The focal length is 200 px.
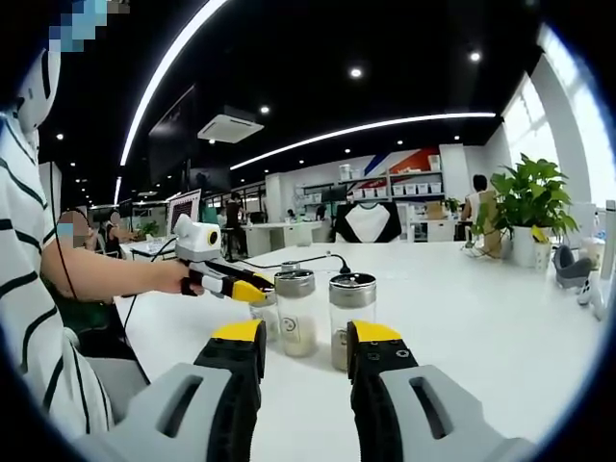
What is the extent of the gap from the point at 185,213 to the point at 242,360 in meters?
1.006

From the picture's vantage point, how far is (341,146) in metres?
5.036

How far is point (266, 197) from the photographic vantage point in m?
5.799

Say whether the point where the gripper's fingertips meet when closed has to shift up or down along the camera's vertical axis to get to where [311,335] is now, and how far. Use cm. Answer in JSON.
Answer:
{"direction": "down", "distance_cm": 8.8}

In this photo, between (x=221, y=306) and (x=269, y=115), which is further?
(x=269, y=115)

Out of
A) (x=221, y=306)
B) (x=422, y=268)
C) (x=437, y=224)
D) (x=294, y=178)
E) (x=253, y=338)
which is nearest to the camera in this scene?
(x=253, y=338)

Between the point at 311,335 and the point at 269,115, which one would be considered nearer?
the point at 311,335

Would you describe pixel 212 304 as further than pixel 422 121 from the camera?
No

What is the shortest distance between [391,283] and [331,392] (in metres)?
0.377

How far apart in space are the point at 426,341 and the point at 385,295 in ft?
0.647

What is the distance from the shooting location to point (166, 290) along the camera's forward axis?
0.284 m

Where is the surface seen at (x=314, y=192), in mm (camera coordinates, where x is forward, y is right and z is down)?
(5549, 239, -1078)

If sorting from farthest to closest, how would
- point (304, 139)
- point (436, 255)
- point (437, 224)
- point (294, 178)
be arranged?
point (294, 178)
point (304, 139)
point (437, 224)
point (436, 255)

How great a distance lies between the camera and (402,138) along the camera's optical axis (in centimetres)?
434.5

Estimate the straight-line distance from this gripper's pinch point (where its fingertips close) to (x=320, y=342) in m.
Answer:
0.196

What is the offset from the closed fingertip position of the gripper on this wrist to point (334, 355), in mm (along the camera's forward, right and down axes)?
(89, 25, 100)

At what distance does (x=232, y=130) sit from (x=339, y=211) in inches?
106.16

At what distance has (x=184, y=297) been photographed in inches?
18.83

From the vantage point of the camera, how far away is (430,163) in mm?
4017

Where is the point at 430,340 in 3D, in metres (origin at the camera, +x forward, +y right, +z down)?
(0.230, 0.188, 0.164)

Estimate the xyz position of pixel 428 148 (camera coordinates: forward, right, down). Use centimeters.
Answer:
(413.3, 309.8, -207.3)

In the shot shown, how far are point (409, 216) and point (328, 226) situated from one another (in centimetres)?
220.2

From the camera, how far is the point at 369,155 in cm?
501.6

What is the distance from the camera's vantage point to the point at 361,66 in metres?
1.989

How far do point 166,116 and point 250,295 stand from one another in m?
1.086

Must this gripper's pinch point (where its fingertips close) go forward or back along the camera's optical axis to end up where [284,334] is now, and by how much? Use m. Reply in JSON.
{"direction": "forward", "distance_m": 0.124}

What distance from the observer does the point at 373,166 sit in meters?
4.980
